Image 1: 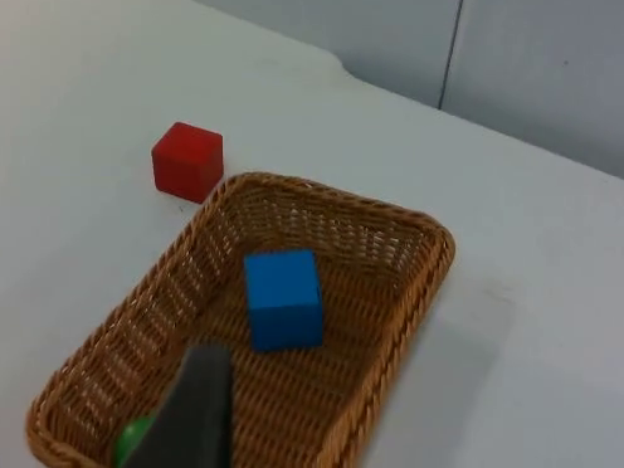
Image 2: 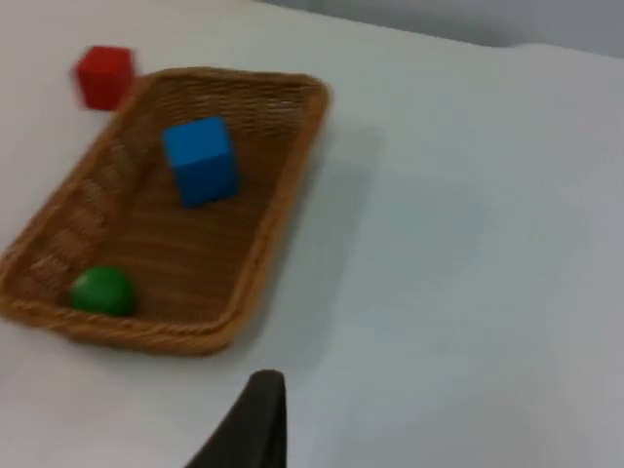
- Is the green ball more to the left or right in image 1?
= left
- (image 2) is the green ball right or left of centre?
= left
